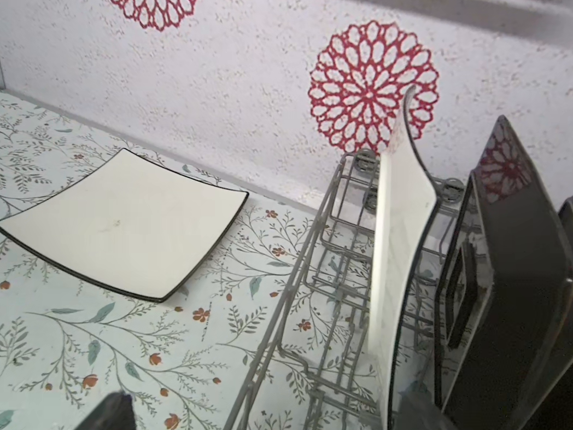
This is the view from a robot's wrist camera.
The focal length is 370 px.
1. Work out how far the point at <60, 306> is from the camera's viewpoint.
34.9 cm
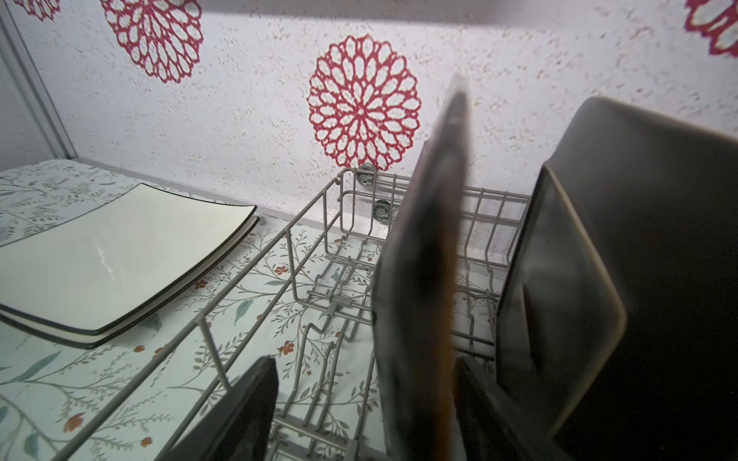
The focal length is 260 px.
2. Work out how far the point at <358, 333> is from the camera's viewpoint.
26.1 cm
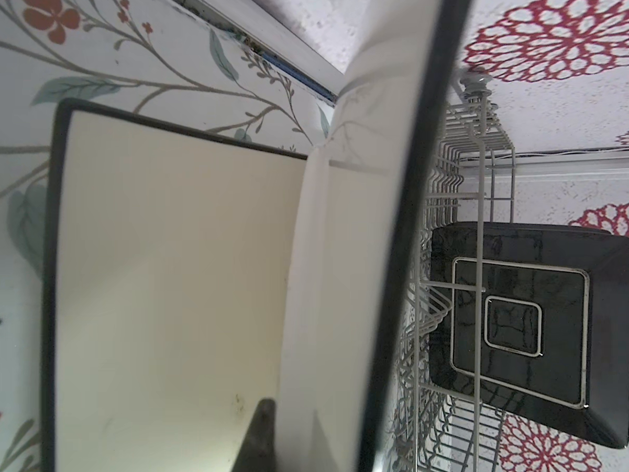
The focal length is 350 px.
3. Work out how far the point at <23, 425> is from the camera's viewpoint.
11.3 cm
